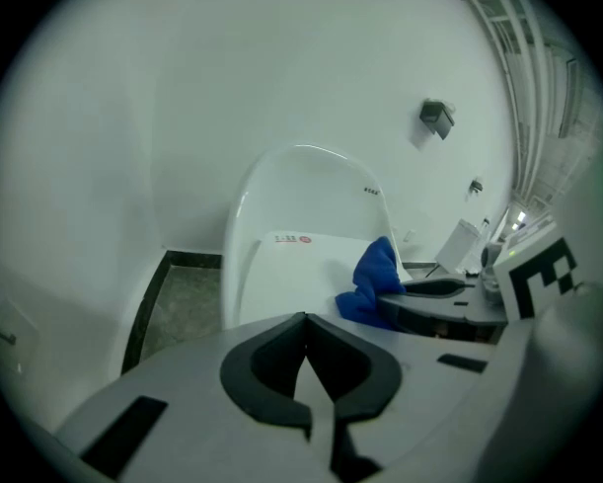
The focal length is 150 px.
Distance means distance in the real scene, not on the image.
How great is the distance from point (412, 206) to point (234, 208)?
105.4cm

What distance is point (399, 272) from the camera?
0.989 ft

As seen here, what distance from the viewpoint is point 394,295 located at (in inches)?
5.10

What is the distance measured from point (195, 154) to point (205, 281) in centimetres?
52.6

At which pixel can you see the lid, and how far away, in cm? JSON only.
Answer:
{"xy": [284, 276], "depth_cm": 19.9}

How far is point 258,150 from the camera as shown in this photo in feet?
1.51

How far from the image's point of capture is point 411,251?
3.844 feet

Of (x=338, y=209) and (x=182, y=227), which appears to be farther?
(x=182, y=227)

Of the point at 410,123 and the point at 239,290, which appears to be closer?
the point at 239,290

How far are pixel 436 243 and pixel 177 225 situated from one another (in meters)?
2.11

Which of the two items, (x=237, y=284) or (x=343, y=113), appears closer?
(x=237, y=284)

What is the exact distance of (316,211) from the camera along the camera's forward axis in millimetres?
315

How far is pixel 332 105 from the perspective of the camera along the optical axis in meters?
0.42

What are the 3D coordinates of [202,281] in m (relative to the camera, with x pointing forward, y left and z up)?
(0.606, 0.455, -0.182)

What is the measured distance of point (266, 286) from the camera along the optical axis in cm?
18.1

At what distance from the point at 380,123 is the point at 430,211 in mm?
843

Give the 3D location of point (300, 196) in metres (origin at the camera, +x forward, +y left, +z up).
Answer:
(0.287, 0.002, 0.090)

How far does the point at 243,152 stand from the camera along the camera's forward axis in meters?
0.45
